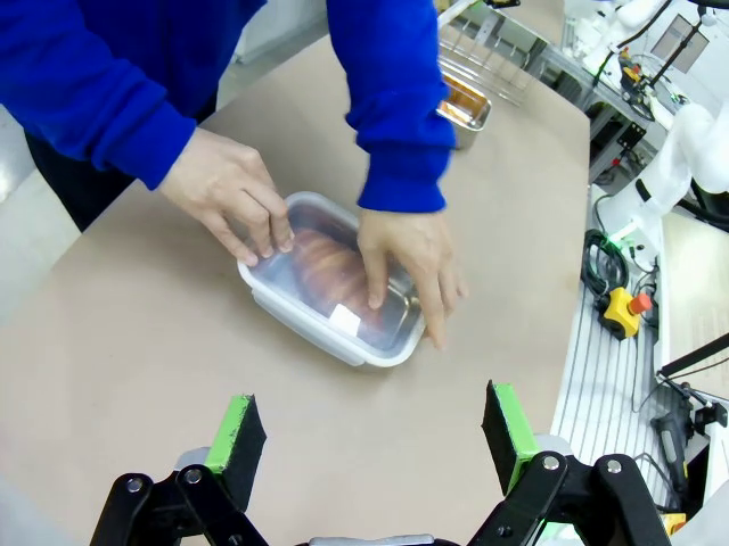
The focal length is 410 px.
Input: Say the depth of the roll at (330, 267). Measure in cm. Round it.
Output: Close to 42 cm.
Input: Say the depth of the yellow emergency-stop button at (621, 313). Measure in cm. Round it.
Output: Close to 71 cm.
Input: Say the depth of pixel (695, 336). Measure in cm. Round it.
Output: Close to 75 cm.
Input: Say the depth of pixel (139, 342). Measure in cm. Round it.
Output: Close to 36 cm.
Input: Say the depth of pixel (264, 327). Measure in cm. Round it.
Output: Close to 41 cm.
